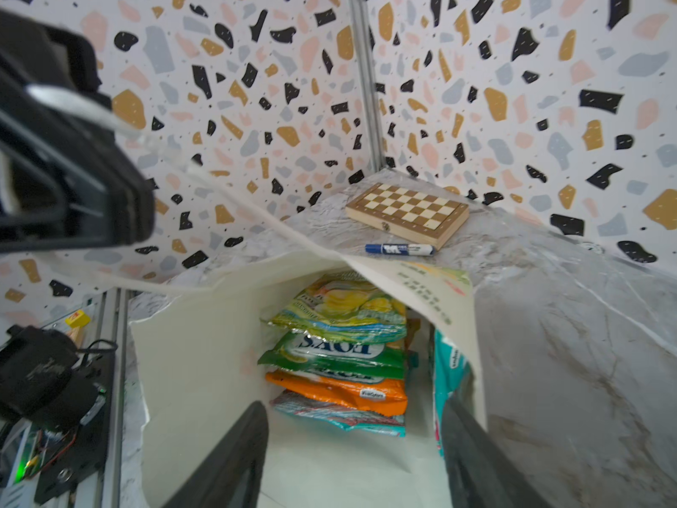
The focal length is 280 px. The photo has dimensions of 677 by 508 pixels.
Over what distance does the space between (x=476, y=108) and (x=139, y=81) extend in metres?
0.650

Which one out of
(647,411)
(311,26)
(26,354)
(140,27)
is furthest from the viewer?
(311,26)

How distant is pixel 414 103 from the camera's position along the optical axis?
0.671 m

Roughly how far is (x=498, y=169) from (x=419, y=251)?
243 mm

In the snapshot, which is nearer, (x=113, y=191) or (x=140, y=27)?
(x=113, y=191)

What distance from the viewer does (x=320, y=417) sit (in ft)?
0.853

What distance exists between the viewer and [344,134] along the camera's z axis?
0.800 metres

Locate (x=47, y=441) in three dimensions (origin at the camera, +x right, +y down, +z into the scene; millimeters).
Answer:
(-379, 228, 395)

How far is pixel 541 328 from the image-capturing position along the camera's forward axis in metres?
0.360

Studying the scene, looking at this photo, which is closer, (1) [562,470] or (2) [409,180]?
(1) [562,470]

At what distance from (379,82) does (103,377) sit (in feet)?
2.661

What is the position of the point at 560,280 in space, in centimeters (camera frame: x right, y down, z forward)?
(33.4, 3.7, 40.7)

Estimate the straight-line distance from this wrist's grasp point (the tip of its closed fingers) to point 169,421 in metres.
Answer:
0.152

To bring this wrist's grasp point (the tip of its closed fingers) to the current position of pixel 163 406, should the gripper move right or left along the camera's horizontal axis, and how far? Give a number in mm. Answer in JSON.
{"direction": "left", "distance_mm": 113}

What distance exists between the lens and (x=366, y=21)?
2.229 ft

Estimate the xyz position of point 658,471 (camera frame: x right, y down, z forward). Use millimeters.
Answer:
(286, 181, 237)

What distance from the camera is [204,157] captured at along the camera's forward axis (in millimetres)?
657

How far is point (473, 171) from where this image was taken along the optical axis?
61.2 centimetres

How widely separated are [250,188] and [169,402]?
607 millimetres

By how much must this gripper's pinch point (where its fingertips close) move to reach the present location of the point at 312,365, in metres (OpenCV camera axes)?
(-0.030, 0.045, 0.166)

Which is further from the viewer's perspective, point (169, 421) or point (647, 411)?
point (647, 411)

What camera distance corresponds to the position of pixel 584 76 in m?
0.383

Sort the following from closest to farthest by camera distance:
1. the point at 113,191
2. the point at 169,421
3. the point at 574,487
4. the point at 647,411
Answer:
the point at 113,191, the point at 169,421, the point at 574,487, the point at 647,411

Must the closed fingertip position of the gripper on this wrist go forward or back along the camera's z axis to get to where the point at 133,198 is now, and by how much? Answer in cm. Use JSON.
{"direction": "back", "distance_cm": 2.6}

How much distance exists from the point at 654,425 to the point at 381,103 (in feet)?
2.523

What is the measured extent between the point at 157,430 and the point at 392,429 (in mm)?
174

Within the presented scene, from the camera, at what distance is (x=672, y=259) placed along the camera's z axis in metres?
0.380
